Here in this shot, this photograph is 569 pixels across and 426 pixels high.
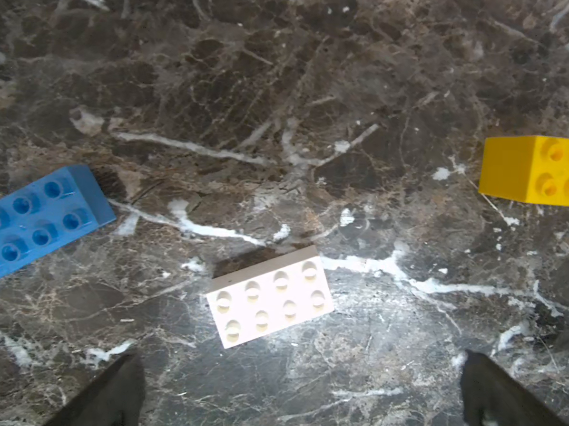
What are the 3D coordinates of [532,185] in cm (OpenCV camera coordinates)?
(12.3, -1.3, 15.1)

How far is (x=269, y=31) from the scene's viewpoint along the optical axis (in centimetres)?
16.9

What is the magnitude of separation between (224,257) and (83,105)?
107mm

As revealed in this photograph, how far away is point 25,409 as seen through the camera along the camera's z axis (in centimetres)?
20.2

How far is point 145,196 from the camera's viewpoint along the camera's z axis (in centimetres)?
18.3

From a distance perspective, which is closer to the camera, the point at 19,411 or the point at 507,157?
the point at 507,157

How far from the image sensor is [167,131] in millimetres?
176

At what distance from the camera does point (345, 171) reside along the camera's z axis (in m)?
0.185

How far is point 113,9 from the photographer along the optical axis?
0.164m

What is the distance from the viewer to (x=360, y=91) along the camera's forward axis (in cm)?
17.7

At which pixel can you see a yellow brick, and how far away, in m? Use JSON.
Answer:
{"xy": [537, 169], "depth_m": 0.149}

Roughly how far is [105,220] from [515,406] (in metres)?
0.182

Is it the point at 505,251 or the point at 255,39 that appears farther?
the point at 505,251

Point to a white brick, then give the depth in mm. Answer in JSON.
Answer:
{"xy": [269, 294], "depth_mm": 176}

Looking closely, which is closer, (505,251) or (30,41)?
(30,41)

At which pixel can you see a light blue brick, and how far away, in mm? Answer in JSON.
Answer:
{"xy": [28, 223], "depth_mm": 163}

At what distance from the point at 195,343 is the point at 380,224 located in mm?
130

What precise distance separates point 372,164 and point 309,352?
0.381ft

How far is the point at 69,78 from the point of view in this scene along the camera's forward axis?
6.66 inches

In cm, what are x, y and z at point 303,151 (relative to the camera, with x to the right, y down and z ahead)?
(1.1, -3.4, 18.2)
